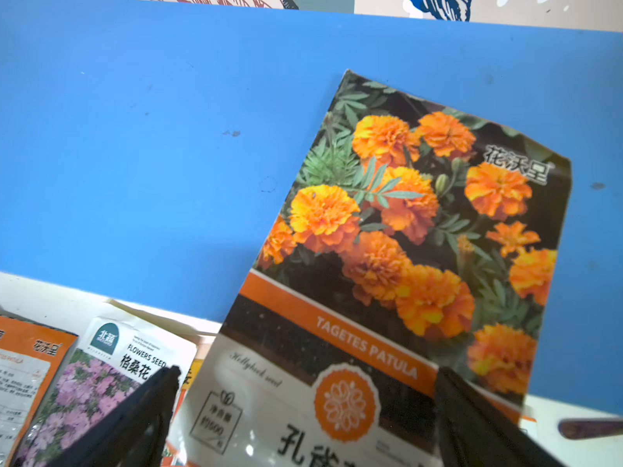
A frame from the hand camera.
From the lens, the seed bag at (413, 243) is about 115 mm away.
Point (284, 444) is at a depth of 93 mm.
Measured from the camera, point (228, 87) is 157 mm away.
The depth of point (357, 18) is 174 mm.
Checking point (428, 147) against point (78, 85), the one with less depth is point (428, 147).
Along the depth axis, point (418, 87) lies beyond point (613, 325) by 45 mm.
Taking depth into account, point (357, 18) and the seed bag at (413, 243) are 150 mm apart.
